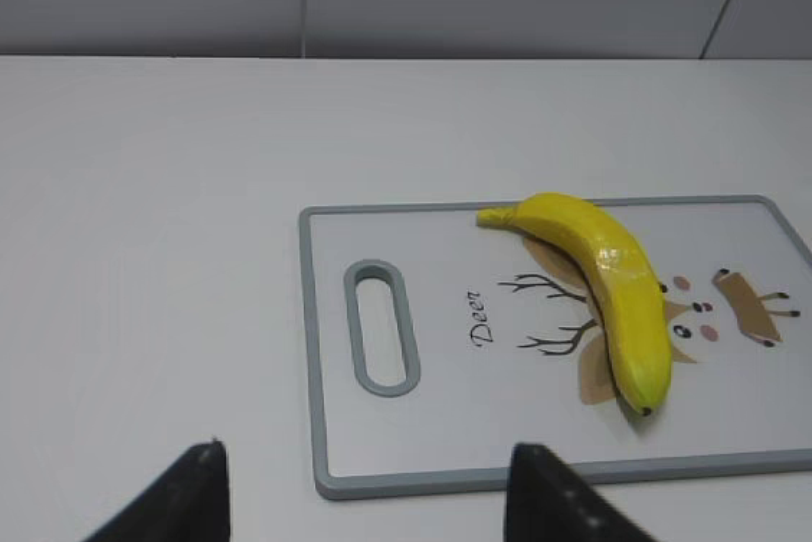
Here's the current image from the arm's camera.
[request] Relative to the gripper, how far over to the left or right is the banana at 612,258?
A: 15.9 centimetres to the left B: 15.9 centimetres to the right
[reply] B: 15.9 centimetres to the right
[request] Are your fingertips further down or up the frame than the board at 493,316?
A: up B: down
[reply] B: down
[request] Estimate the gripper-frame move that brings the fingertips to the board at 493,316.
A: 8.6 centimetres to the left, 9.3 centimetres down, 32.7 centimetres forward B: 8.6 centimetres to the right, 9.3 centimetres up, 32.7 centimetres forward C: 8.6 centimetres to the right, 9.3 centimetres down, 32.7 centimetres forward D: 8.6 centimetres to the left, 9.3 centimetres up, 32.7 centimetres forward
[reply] C: 8.6 centimetres to the right, 9.3 centimetres down, 32.7 centimetres forward
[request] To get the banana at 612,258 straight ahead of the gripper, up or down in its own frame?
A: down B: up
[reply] A: down
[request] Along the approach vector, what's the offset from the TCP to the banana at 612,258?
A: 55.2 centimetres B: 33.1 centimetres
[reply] B: 33.1 centimetres
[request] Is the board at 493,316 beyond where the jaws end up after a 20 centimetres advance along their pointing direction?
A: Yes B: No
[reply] A: Yes
